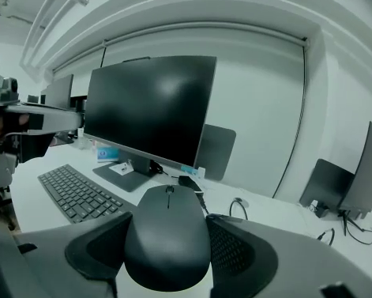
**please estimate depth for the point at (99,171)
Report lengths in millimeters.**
391 mm.

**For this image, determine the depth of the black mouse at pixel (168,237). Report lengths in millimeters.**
73 mm.

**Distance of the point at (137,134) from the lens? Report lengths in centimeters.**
35.6 cm.

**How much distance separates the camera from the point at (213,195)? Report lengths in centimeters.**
43.8 cm.

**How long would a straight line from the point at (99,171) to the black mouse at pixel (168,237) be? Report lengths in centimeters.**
45.6 cm.

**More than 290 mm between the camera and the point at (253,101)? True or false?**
True.

